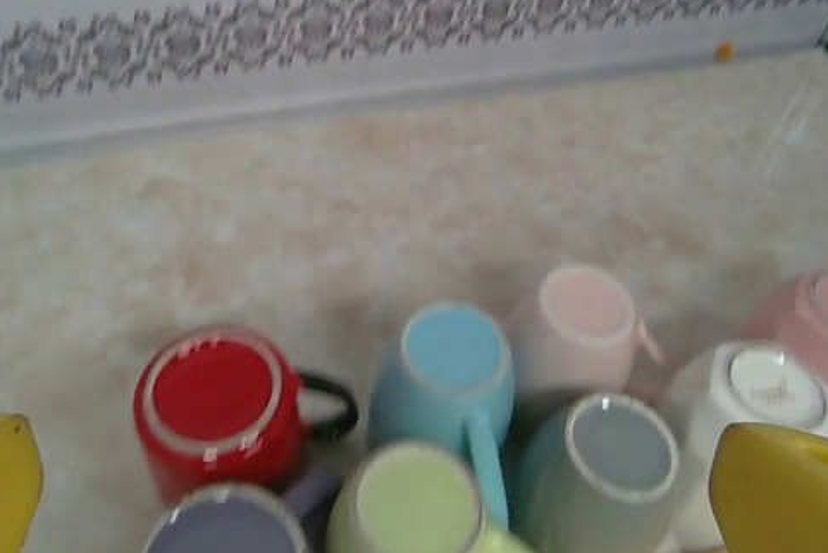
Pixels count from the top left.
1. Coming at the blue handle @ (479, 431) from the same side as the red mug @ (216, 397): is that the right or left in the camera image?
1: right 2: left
2
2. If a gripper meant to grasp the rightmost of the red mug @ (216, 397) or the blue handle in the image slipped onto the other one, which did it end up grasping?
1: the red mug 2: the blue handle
1
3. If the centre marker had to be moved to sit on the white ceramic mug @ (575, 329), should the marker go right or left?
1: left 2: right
2
